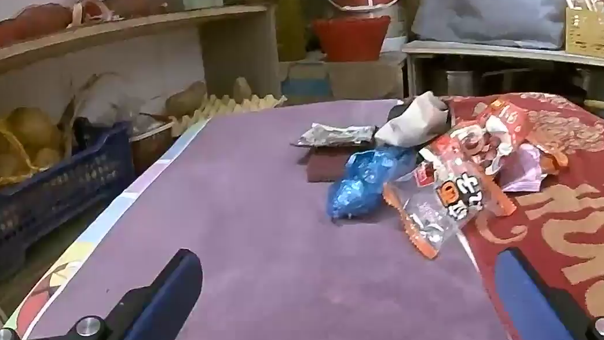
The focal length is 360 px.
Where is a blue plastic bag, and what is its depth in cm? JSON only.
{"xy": [357, 194], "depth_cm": 29.0}
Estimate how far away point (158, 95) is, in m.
0.879
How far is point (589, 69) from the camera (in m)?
0.931
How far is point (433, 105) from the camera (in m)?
0.342
